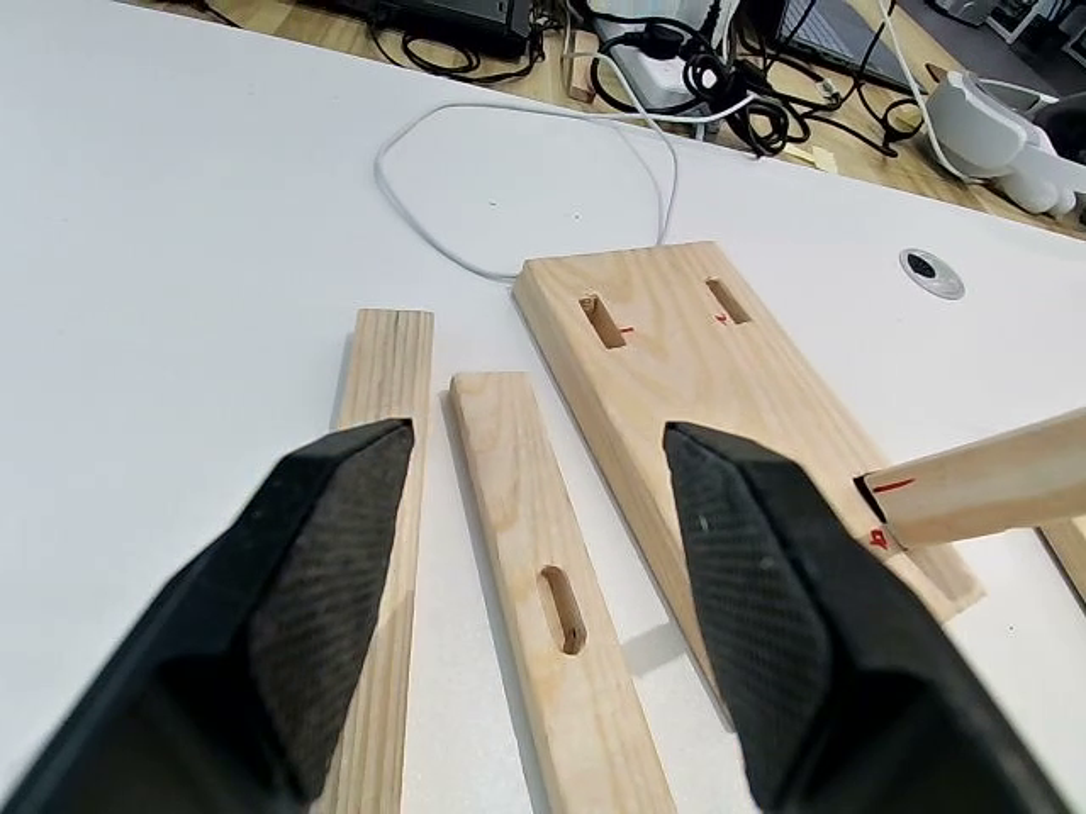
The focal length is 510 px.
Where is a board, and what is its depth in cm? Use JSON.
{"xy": [589, 730], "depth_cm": 16.5}
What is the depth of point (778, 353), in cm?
27.8
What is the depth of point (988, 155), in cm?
53.0
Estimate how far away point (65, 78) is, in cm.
27.4
